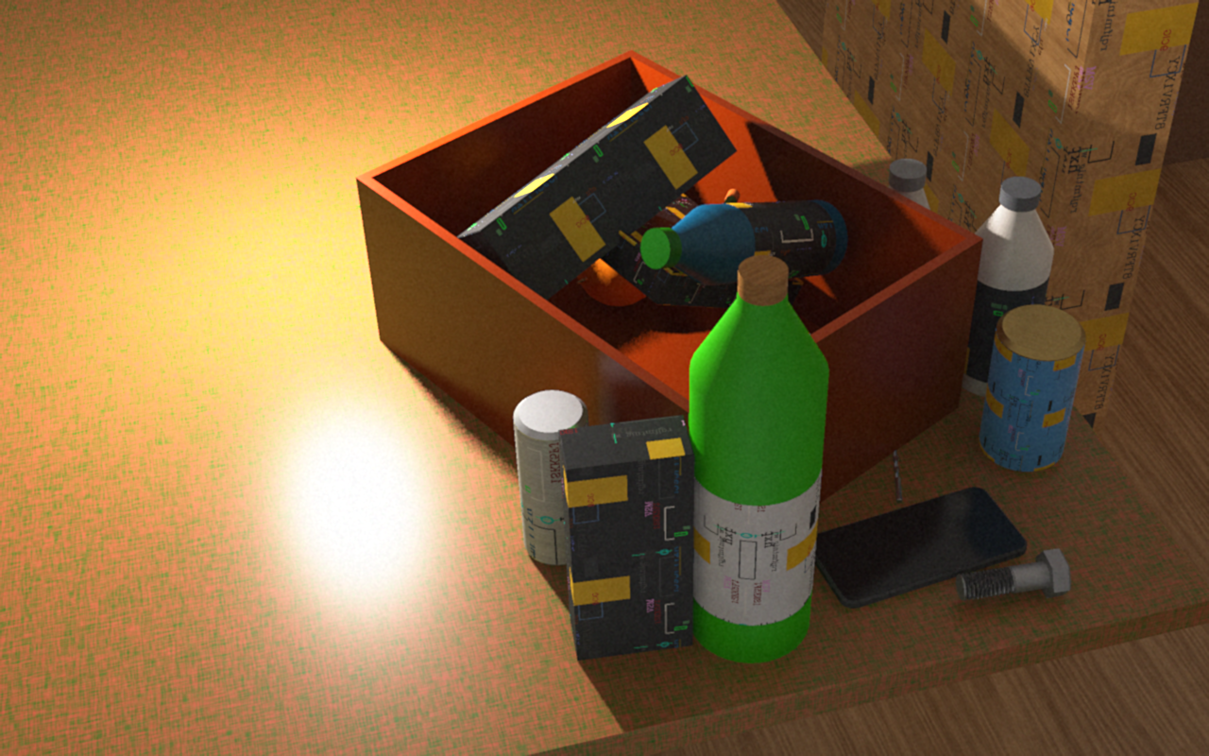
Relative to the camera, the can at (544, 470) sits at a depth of 3.9 ft.
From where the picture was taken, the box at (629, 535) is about 3.6 ft away.
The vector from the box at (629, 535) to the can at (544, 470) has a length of 0.3 ft.
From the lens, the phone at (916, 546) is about 4.1 ft away.
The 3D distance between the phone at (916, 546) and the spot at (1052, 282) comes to 4.0 ft.
